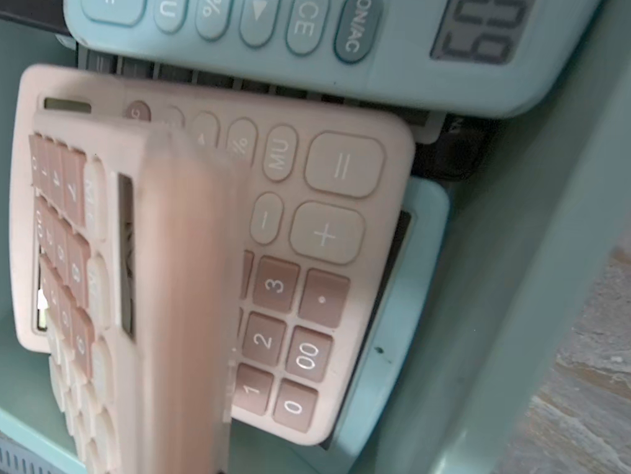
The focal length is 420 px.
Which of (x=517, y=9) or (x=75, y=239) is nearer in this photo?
(x=75, y=239)

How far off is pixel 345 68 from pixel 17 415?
178mm

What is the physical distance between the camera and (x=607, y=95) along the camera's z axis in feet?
0.363

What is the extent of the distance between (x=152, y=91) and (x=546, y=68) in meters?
0.109

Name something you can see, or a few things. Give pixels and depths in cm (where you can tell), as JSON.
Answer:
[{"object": "light teal storage box", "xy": [578, 300], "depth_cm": 11.4}, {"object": "pink calculator", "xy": [177, 300]}]

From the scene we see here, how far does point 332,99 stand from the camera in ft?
0.473

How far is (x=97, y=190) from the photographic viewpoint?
0.086 m

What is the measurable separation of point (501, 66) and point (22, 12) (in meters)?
0.158

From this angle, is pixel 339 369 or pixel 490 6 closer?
pixel 490 6

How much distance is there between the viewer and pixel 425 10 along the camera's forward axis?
128mm

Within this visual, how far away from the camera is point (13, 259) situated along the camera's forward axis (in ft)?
0.481

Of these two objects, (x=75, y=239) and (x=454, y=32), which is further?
(x=454, y=32)

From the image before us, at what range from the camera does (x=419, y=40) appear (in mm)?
129

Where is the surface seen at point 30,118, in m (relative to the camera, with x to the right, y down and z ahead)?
(-0.107, -0.044, 0.138)

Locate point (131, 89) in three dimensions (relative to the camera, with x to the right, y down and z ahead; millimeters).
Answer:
(-65, -49, 138)

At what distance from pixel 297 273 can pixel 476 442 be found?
0.063 meters

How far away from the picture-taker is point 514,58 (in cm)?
12.8

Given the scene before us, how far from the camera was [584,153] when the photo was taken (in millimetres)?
111
